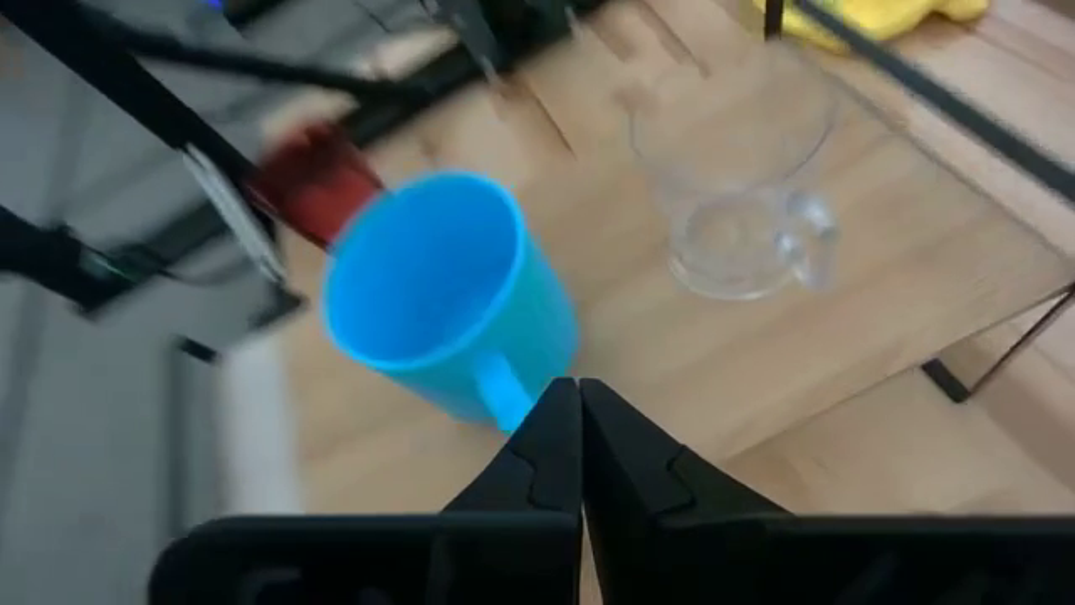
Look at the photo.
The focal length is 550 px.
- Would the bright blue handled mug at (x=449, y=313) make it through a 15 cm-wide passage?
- Yes
